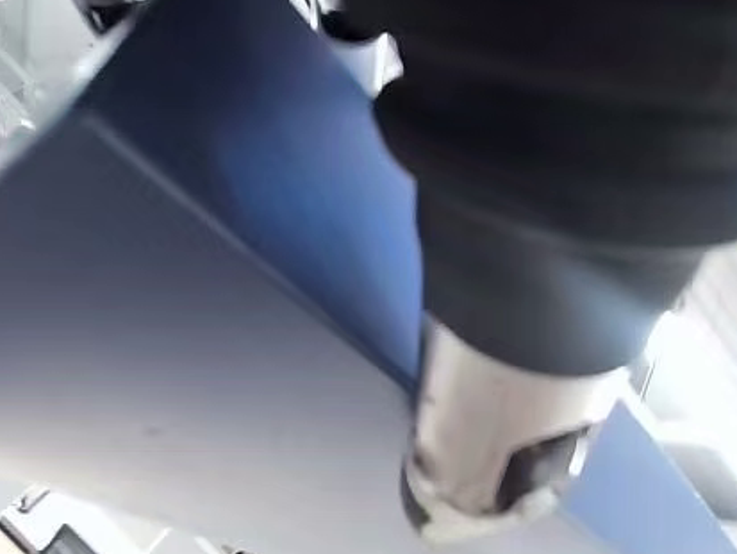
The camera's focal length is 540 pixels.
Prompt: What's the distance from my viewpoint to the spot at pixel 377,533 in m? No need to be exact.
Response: 0.18 metres.

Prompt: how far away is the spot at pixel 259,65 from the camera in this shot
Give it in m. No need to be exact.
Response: 0.08 metres.

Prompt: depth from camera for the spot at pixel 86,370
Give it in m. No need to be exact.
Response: 0.12 metres.

